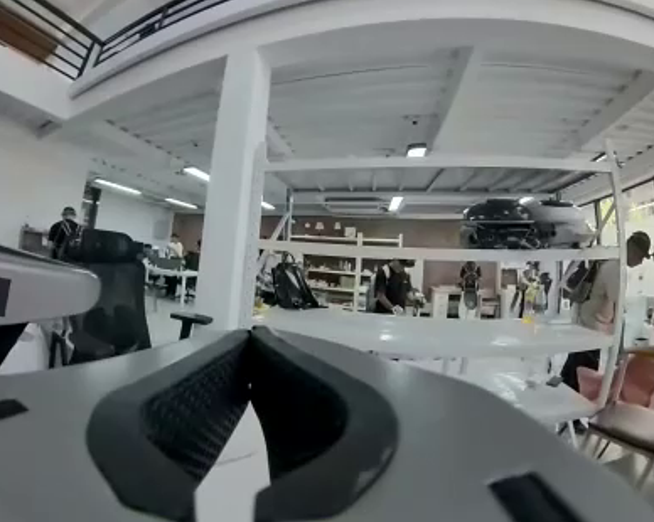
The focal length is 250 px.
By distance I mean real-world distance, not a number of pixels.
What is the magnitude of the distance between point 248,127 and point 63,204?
3.756 m

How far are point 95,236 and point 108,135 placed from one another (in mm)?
2404

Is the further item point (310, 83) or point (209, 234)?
point (310, 83)

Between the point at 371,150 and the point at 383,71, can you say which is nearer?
the point at 383,71

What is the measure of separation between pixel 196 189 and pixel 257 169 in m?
3.448

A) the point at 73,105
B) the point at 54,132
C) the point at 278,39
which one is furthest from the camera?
the point at 54,132

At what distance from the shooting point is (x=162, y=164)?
313.9 cm

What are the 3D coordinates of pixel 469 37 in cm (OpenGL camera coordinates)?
(90.9, 117.5, -109.8)

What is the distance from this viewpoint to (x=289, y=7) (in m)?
1.091

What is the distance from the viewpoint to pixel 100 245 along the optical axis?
3.069 ft

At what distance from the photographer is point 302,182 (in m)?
1.600

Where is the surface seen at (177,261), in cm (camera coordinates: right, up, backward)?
(-277.3, -11.1, -431.9)

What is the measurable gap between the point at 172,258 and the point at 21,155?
315.0 cm

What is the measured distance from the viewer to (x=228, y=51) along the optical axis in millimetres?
1168

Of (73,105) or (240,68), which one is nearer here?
(240,68)

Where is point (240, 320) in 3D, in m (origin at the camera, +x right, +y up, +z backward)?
(-0.433, -0.322, -1.286)

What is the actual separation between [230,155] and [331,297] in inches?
183.69

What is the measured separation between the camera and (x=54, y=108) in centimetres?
137.8

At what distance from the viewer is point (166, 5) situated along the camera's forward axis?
1.439 m

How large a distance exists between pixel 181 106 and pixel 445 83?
2.559m

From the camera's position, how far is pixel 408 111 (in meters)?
2.328

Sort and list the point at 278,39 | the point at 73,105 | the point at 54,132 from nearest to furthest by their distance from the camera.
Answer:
the point at 278,39 → the point at 73,105 → the point at 54,132

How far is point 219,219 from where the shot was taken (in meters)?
1.205
